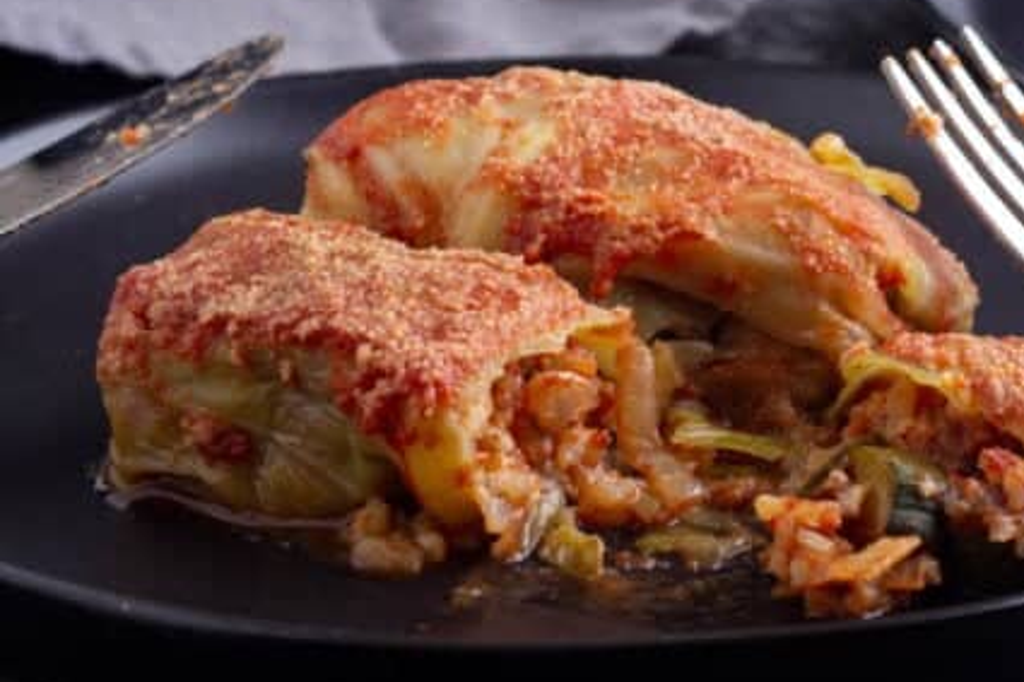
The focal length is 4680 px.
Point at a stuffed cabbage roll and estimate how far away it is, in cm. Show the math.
Position in the image: (642, 203)
Endpoints: (328, 131), (969, 280)
Apparent size = sqrt((969 - 328)^2 + (280 - 131)^2) = 658 px
True size ≈ 9.8 cm
Distance = focal length * true size / apparent size = 4680 * 9.8 / 658 = 69.7 cm
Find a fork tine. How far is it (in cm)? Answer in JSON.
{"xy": [1001, 210], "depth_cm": 69.1}
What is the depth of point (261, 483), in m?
0.649
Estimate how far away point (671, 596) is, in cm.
62.9
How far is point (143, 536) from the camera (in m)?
0.644
